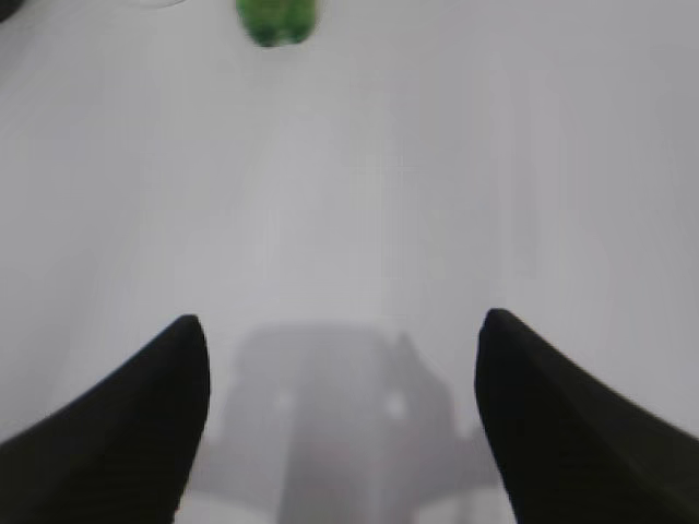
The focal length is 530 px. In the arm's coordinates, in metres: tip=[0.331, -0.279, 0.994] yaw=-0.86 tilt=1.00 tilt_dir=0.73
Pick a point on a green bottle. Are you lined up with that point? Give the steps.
Green bottle: pixel (275, 22)
Going straight down, the gripper lands at: (350, 473)
Gap right in the image ≈ -0.045 m
Gap up in the image ≈ 0.280 m
Image right, in the arm's axes = (cos(yaw), sin(yaw)) = (cos(-0.86), sin(-0.86)) = (0.652, -0.758)
Image up, in the arm's axes = (-sin(yaw), cos(yaw)) = (0.758, 0.652)
Move = gap right · image right + gap up · image up = -0.045 · (0.652, -0.758) + 0.280 · (0.758, 0.652) = (0.183, 0.217) m
New position = tip + move = (0.331, -0.279) + (0.183, 0.217) = (0.514, -0.062) m
Length of the move = √(0.183² + 0.217²) = 0.284 m
Lined up (within 0.02 m)? 0.284 ≥ 0.02, so no
